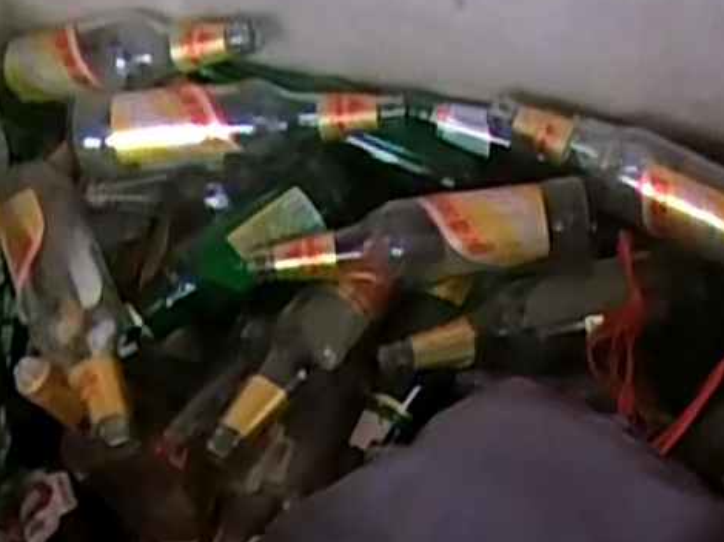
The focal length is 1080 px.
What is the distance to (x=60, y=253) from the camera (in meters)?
0.836

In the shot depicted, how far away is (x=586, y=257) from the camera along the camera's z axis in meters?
0.813

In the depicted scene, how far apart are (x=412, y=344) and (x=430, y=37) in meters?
0.260

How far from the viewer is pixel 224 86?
0.853 m

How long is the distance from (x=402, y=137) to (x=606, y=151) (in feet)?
0.539

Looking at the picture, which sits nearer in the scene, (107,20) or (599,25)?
(599,25)

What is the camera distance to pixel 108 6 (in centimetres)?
91.4

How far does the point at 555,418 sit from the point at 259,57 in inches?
21.02

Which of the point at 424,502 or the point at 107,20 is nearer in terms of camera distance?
the point at 424,502

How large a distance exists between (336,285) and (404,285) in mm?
53

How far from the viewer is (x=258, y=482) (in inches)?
33.18

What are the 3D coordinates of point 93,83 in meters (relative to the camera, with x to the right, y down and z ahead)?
(-0.209, -0.144, 0.884)

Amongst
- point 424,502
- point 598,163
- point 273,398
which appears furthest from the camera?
point 598,163

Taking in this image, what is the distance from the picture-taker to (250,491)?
0.842m

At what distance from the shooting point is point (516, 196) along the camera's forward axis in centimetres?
79.0

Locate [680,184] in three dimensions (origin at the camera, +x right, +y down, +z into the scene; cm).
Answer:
(23.3, -6.3, 78.8)

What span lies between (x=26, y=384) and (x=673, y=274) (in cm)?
48.1

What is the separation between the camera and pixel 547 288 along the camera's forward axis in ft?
2.642

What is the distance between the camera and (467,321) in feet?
2.621

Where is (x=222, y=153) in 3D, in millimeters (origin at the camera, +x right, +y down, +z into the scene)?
(-105, -88, 847)

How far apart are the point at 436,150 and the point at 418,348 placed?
18.7 cm

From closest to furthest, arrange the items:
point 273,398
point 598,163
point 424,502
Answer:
1. point 424,502
2. point 273,398
3. point 598,163
